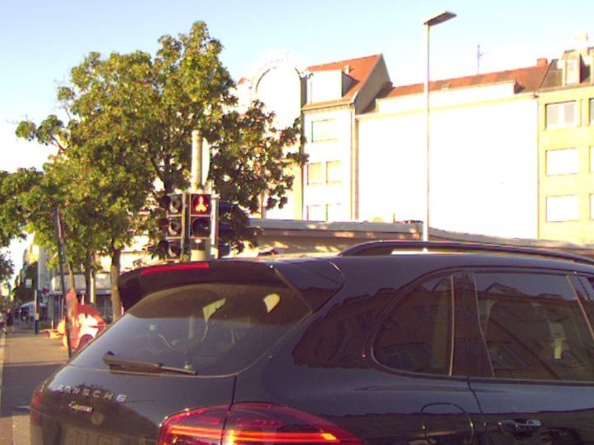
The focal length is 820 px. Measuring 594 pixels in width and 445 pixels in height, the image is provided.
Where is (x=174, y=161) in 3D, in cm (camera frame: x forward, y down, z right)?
(1821, -132, -276)

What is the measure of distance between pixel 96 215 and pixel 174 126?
7715mm

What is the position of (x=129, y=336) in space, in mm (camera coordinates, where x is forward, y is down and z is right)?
(2428, 333, -509)

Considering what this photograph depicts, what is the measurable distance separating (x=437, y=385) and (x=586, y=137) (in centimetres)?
6072

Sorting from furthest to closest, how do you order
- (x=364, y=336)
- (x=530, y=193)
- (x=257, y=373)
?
(x=530, y=193) → (x=364, y=336) → (x=257, y=373)

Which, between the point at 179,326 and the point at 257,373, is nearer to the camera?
the point at 179,326

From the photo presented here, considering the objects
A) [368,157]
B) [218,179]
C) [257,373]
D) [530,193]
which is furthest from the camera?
[368,157]

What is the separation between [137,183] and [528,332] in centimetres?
1562

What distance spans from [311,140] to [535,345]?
215ft

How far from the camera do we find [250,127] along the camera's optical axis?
61.7 ft

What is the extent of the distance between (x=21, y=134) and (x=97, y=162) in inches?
398

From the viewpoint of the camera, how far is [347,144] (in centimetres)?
6684

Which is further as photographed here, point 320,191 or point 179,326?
point 320,191

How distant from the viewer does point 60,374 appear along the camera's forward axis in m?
2.30

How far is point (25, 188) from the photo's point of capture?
29360 mm

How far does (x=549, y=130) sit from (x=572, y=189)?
433 centimetres

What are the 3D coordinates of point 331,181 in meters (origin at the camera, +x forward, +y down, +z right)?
(67.39, -3.08, 2.55)

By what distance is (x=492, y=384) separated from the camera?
2.98 meters

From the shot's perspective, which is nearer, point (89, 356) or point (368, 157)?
point (89, 356)

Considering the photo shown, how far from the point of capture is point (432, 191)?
64.2 meters

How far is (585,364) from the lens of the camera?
4.46 m

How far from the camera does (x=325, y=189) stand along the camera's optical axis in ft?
221

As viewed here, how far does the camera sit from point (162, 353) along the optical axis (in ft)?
7.74
